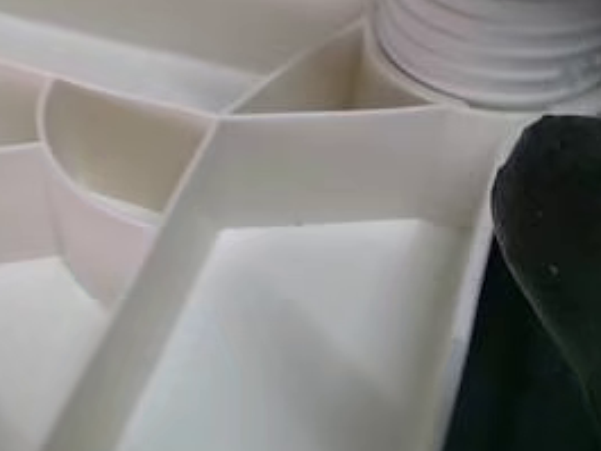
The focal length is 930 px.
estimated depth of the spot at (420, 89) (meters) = 0.18
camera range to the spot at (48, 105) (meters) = 0.18
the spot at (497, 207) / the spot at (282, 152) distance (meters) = 0.08
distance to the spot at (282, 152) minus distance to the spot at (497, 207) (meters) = 0.07
